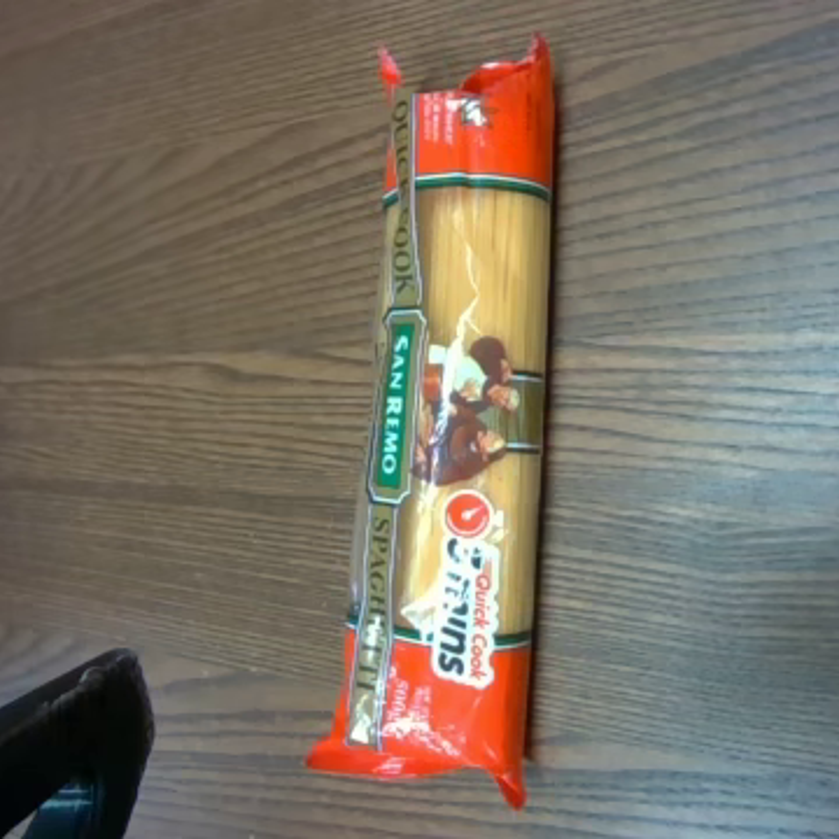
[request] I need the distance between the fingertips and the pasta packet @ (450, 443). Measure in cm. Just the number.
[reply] 20.6
